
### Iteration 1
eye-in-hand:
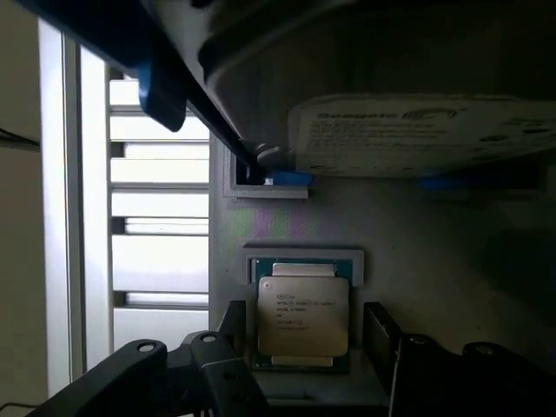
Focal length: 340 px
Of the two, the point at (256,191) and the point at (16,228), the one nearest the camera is the point at (256,191).
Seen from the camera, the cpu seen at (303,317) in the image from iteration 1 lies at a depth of 15.3 cm.

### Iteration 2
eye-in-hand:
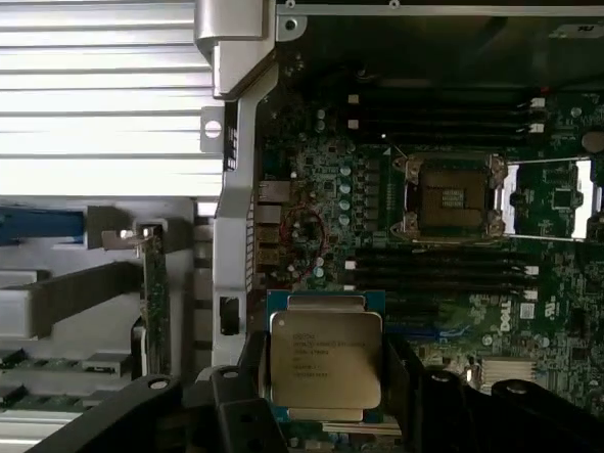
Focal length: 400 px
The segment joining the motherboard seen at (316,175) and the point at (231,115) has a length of 14.8 cm.

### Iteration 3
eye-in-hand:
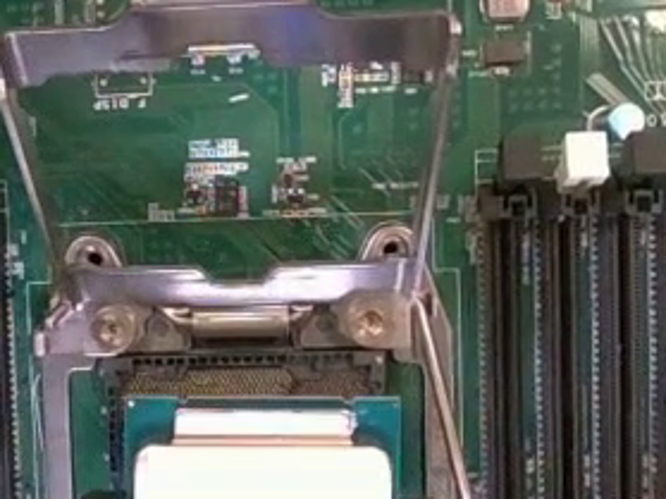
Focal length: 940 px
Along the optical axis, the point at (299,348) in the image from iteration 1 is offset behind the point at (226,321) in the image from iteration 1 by 3.0 cm.
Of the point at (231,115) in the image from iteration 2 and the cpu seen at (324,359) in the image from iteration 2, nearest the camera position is the cpu seen at (324,359) in the image from iteration 2.

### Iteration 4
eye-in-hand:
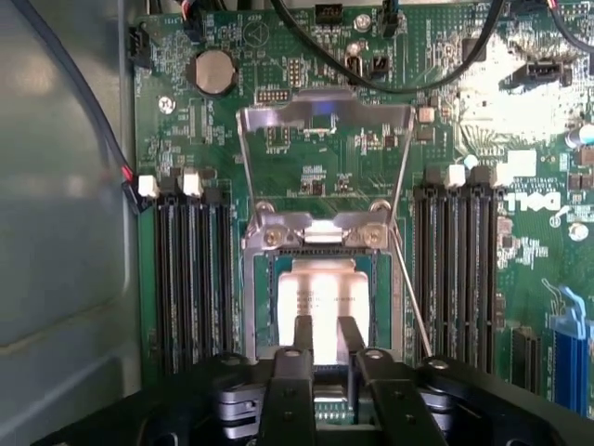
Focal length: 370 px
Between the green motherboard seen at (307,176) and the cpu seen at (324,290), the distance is 5.5 cm.

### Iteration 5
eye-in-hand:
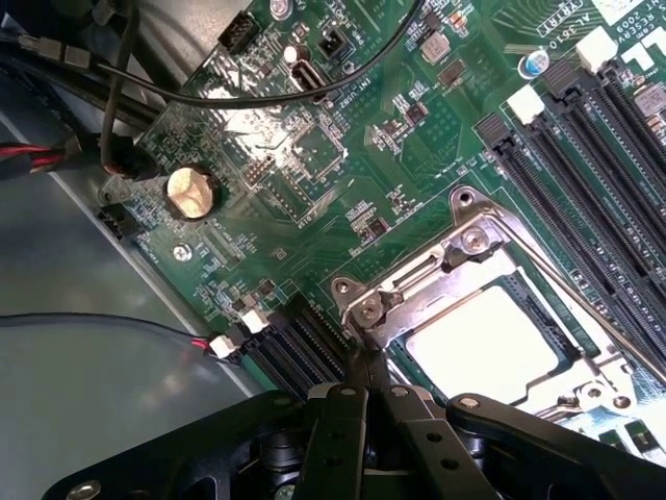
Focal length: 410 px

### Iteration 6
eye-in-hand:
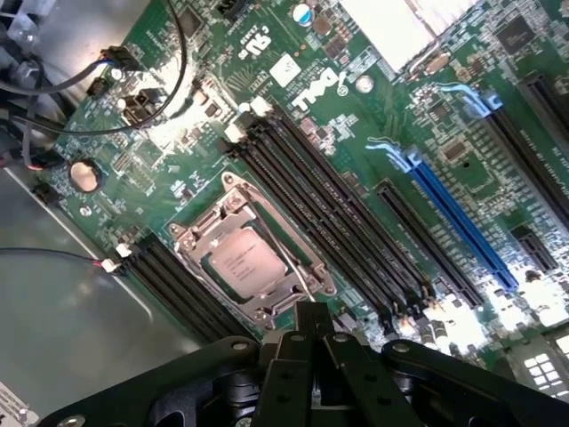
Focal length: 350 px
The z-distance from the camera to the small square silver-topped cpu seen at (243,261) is 22.6 cm.
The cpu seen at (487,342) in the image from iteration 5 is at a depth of 14.7 cm.
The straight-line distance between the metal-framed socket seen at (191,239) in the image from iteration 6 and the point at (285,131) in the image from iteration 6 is 9.6 cm.
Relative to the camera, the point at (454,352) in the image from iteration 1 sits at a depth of 16.7 cm.
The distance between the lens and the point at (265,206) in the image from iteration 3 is 17.7 cm.
